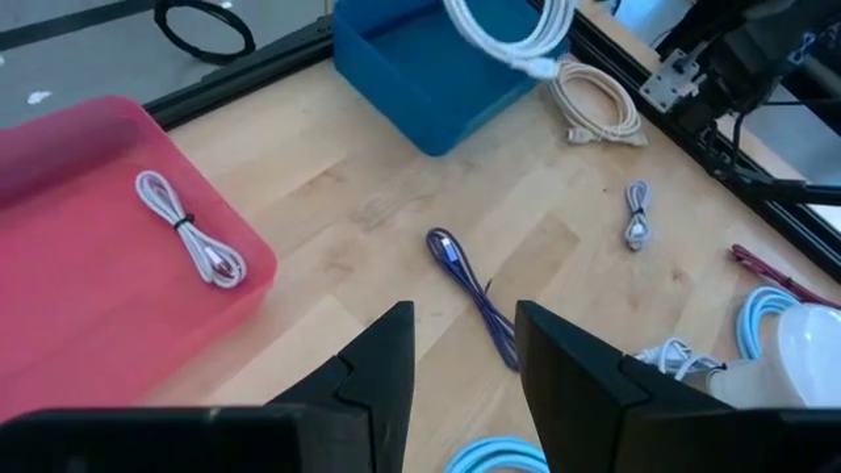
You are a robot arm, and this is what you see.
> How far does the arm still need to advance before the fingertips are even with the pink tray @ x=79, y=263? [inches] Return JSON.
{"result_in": 7.4}
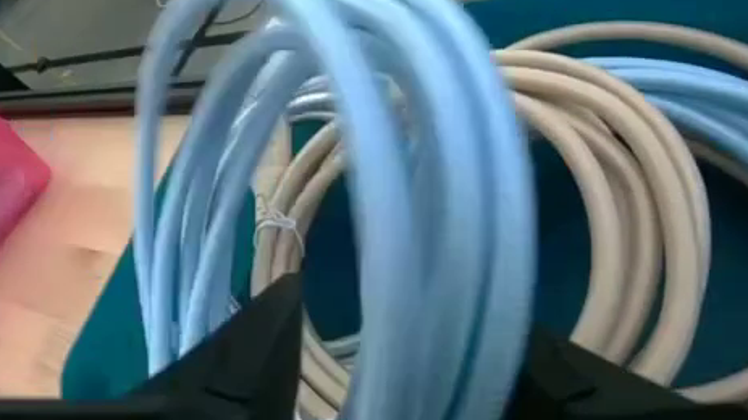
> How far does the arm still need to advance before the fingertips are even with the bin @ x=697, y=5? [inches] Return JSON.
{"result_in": 3.4}
